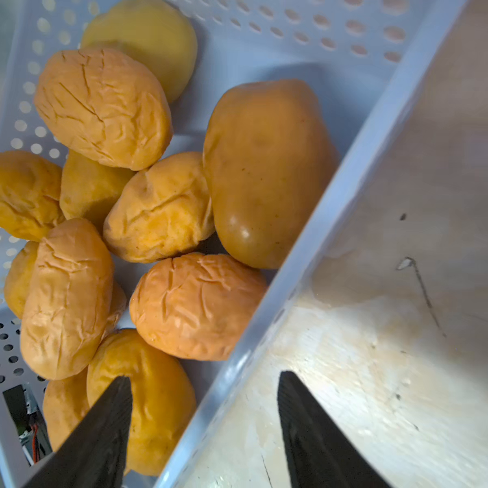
Question: What three-part shift, in the hand's frame, reaches the basket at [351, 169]? I need it in centimeters. Return JSON. Positive means right and down and forward.
Answer: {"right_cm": 3.8, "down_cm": -7.0, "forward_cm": 0.9}

Question: how far forward along the gripper's pointing direction is the potatoes relative to the finger tips
I need it in centimeters. Return JSON.
Answer: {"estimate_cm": 4.6}

Question: Sideways distance, fingertips to the potatoes? I need it in centimeters. Return JSON. Positive means right.
Answer: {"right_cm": -0.6}

